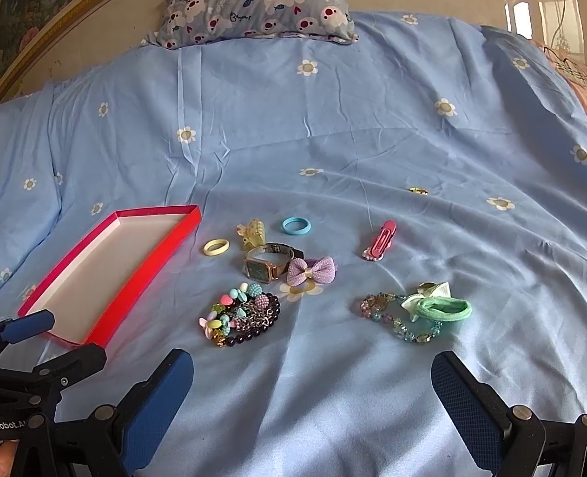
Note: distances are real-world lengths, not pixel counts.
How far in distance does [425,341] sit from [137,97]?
0.809 m

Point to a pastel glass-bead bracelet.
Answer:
[398, 320]

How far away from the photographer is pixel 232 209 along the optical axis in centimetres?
46.8

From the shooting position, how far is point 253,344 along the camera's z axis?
214 mm

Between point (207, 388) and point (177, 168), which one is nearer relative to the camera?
point (207, 388)

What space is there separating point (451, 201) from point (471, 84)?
39.3 cm

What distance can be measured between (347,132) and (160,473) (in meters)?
0.619

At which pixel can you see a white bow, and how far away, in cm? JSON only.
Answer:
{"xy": [442, 306], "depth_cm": 19.5}

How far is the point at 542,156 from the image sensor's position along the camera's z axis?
0.407 m

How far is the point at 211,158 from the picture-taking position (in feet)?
2.050

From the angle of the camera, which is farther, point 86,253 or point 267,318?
point 86,253

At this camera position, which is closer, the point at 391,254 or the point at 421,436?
the point at 421,436

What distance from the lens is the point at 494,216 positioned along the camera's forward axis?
0.293 metres

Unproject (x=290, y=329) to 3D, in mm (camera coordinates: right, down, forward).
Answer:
(-3, 73, 221)

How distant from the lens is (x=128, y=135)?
0.642 metres

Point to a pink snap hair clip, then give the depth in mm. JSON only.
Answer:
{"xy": [380, 241], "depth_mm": 305}

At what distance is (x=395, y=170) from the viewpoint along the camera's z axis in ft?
1.578

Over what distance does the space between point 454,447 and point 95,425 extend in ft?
0.569

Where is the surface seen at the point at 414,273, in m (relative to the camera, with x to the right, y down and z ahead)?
(0.116, 0.033, 0.257)

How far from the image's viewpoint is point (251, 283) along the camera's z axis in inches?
11.74
